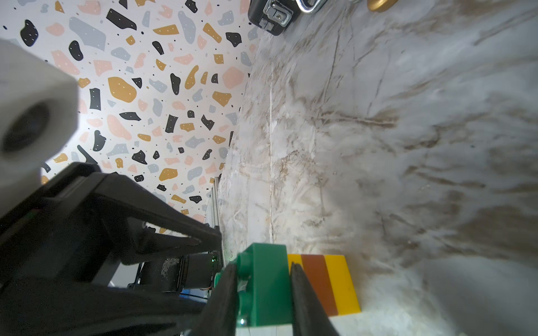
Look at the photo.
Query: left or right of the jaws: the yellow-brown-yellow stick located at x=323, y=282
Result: Right
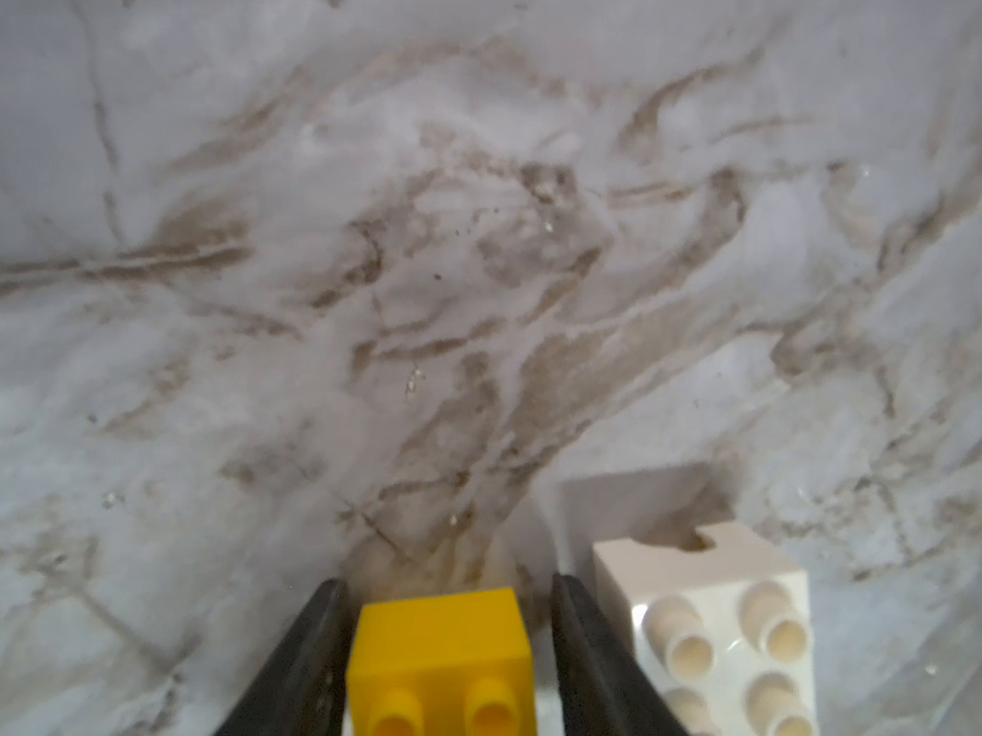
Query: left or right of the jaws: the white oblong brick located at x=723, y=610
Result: Right
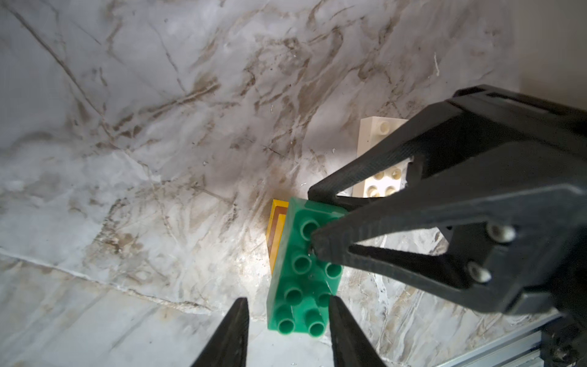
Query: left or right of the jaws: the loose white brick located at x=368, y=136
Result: Right
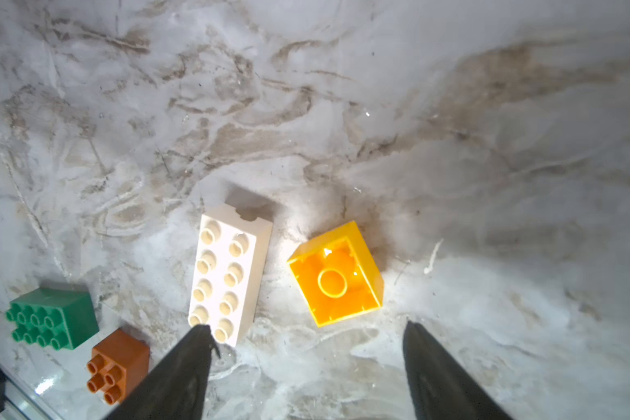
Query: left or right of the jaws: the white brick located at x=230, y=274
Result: Left
